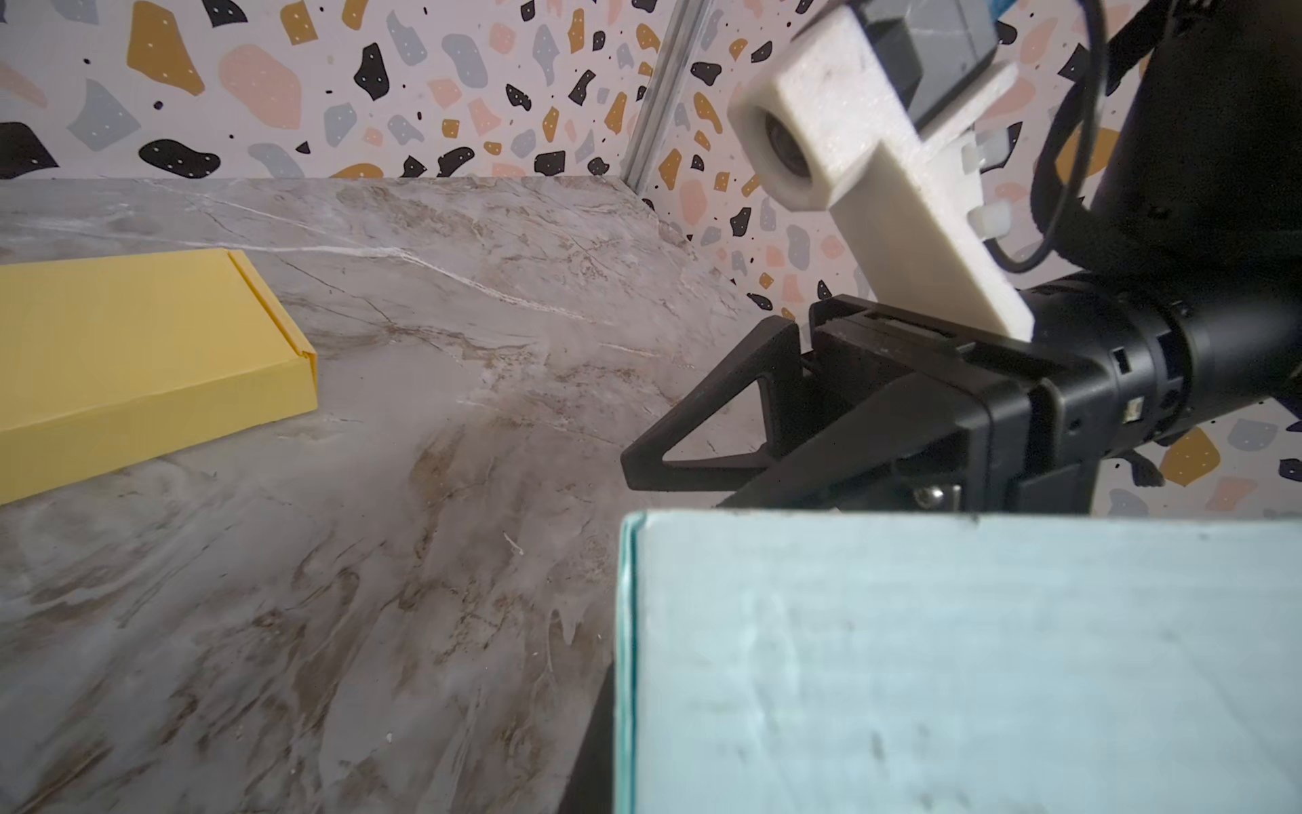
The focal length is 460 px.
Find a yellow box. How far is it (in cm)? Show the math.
Location: (156, 351)
Endpoints: (144, 255), (159, 454)
Apparent size = √((159 − 144)² + (454 − 255)²) = 200 px
Real size ≈ 11.3 cm
Distance = focal length × real size / apparent size = 460 × 11.3 / 200 = 26.0 cm
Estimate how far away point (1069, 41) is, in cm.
45.8
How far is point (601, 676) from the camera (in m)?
0.27
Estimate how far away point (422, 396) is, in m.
0.34
